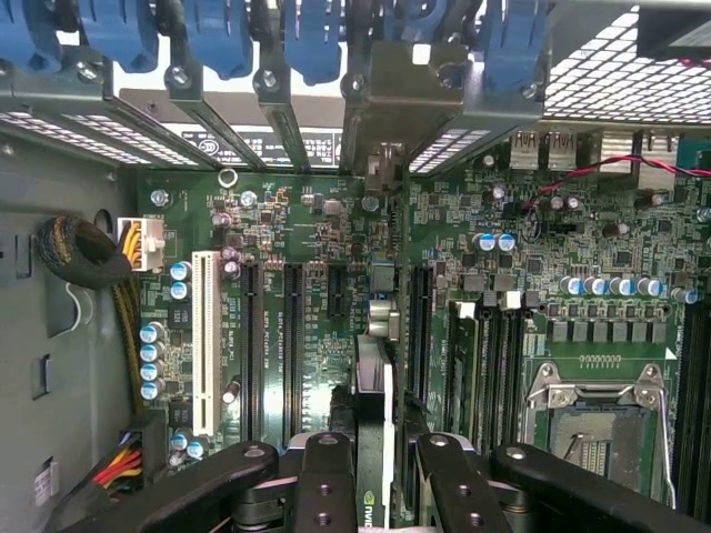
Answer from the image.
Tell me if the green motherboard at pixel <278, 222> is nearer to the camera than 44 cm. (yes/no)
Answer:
Yes.
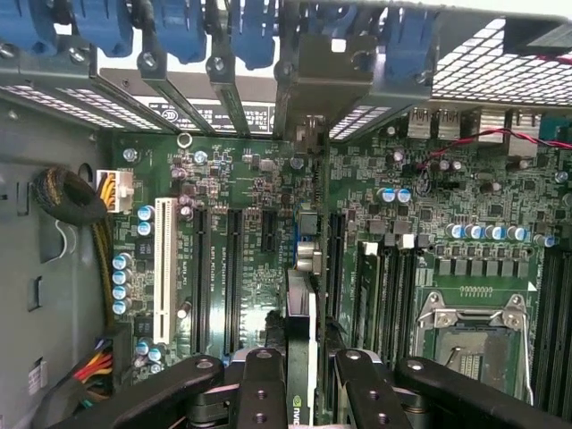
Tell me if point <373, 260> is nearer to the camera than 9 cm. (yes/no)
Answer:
No.
